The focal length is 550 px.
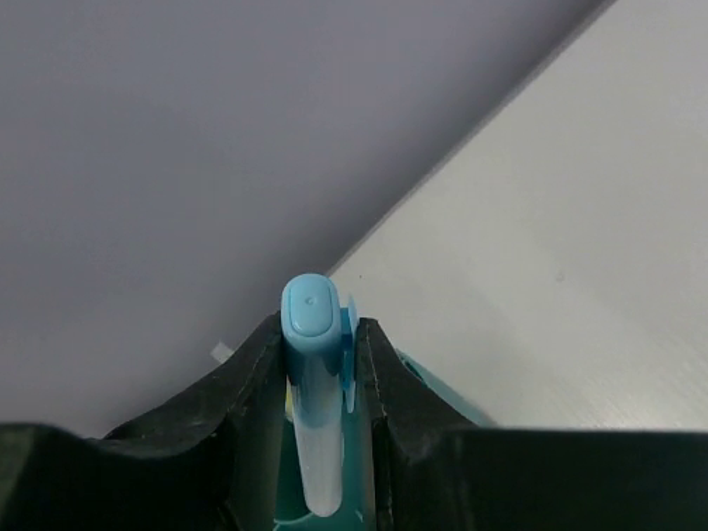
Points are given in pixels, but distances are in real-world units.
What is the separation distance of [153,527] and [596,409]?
326 millimetres

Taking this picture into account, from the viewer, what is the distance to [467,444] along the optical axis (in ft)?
0.11

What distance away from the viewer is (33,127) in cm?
37.6

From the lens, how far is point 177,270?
0.49 metres

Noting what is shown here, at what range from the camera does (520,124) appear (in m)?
0.45

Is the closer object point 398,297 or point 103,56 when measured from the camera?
point 103,56

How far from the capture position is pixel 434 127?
1.705 ft

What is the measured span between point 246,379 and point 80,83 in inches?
14.01

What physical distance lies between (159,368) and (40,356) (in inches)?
4.25

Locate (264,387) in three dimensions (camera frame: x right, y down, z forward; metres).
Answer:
(-0.015, 0.021, 0.094)

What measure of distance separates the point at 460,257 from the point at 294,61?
200mm

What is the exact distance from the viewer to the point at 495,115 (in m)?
0.47

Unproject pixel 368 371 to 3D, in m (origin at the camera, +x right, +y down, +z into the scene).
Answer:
(0.003, 0.020, 0.104)

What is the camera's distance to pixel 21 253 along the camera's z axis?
0.42m

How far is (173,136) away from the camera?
1.384 ft

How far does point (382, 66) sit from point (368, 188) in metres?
0.11

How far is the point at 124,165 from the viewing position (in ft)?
1.37

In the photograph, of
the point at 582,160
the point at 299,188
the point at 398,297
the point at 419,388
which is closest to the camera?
the point at 419,388

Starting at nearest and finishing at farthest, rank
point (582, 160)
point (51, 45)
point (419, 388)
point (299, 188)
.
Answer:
point (419, 388) < point (51, 45) < point (582, 160) < point (299, 188)

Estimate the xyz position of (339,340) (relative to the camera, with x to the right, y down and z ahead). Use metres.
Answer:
(-0.003, 0.017, 0.125)

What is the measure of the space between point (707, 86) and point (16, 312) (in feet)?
1.79

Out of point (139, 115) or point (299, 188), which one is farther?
point (299, 188)

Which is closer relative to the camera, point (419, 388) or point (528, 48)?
point (419, 388)
